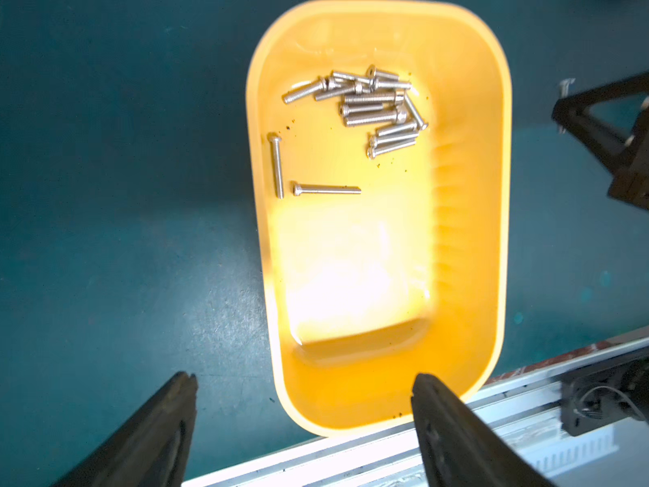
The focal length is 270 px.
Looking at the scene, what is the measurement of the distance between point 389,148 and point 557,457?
37.8 cm

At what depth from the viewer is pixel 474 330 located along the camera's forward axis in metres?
0.217

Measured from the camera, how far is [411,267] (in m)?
0.245

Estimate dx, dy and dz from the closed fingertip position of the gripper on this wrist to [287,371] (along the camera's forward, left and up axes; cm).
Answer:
(8.3, 1.8, -3.0)

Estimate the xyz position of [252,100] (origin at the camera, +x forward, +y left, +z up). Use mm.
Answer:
(137, 37, 69)

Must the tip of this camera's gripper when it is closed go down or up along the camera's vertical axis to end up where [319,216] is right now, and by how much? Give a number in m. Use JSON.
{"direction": "up", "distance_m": 0.069}

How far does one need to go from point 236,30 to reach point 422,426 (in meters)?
0.236

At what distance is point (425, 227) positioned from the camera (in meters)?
0.242

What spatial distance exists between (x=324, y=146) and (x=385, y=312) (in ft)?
0.467

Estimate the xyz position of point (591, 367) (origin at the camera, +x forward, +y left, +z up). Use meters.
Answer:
(0.318, -0.286, -0.125)

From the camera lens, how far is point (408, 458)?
11.02 inches

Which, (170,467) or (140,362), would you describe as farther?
(140,362)

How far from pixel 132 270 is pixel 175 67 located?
0.451 ft

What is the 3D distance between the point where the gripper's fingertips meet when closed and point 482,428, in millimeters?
52

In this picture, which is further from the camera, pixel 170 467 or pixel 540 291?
pixel 540 291

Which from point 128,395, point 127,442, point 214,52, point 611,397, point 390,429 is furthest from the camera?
point 611,397

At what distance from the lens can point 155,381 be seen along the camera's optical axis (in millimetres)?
207

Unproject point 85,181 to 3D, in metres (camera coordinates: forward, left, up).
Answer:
(0.174, 0.164, 0.040)

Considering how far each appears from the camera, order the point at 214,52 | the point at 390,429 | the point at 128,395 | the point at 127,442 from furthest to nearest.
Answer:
the point at 390,429
the point at 128,395
the point at 214,52
the point at 127,442

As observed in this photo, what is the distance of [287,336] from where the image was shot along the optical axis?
221 millimetres

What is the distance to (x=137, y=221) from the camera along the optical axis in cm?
18.6

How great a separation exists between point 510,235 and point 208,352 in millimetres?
285

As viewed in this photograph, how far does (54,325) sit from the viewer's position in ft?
0.600

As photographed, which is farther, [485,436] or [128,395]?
[128,395]

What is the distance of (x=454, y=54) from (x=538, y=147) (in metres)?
0.136

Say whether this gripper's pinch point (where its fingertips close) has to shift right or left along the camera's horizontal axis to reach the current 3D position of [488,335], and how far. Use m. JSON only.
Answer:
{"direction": "right", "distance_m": 0.124}

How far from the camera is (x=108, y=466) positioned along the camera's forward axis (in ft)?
0.190
